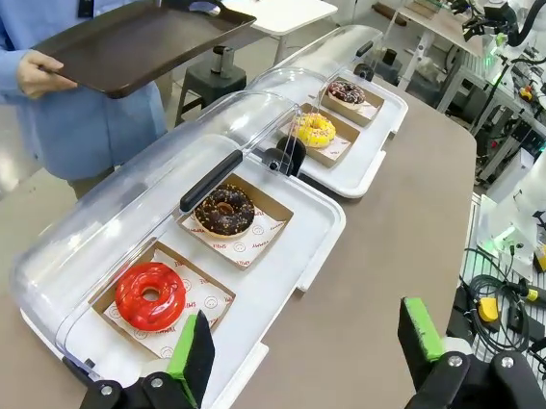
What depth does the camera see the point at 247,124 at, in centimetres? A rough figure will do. ~42 cm
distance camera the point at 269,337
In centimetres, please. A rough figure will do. ~45 cm
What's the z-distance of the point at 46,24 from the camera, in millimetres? ~436 mm
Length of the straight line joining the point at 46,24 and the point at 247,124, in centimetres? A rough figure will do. ~40 cm
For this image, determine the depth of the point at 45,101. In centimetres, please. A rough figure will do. ~51 cm
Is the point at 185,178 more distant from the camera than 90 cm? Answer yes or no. no
